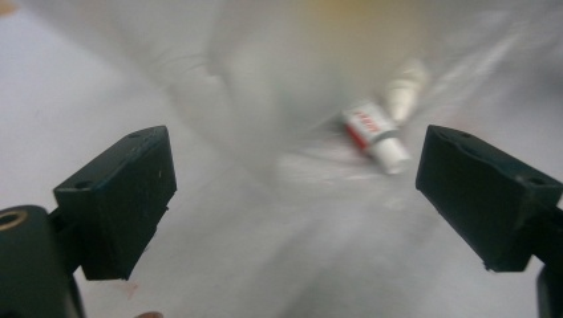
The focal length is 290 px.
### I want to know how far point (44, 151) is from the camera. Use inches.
I'd estimate 7.3 in.

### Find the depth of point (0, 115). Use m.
Its depth is about 0.207 m.

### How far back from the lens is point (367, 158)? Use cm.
18.4 cm.

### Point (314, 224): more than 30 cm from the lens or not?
No.

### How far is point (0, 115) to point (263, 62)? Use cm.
I'd say 19.8 cm.

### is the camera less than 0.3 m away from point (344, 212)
Yes.

